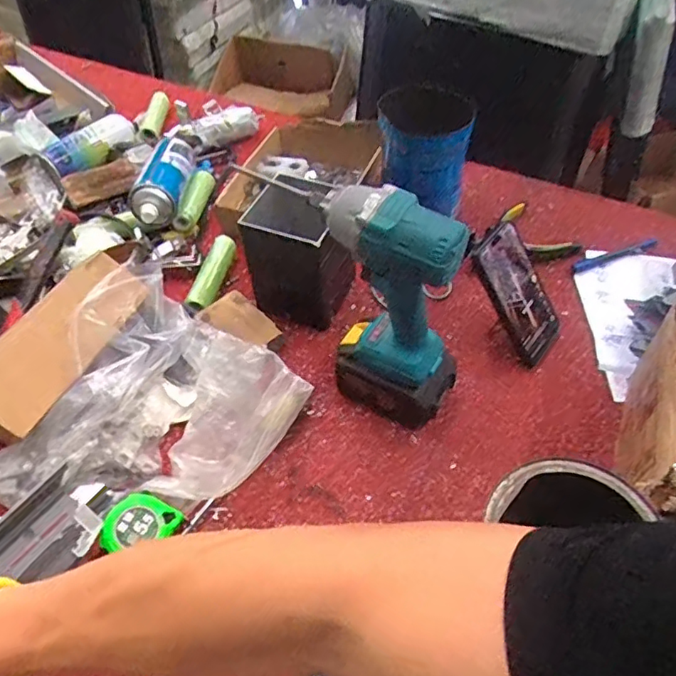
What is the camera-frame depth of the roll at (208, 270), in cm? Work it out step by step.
Edges: (229, 236), (194, 311)
Physical size across the view ≈ 10.5 cm
Size in the image = sqrt((229 - 194)^2 + (311 - 236)^2) = 83 px
Focal length ≈ 570 px
Distance from the camera = focal length * physical size / size in the image = 570 * 10.5 / 83 = 72.1 cm
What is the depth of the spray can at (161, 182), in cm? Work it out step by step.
Edges: (180, 139), (143, 225)
Physical size across the view ≈ 12.8 cm
Size in the image = sqrt((180 - 143)^2 + (225 - 139)^2) = 94 px
Distance from the camera = focal length * physical size / size in the image = 570 * 12.8 / 94 = 77.6 cm
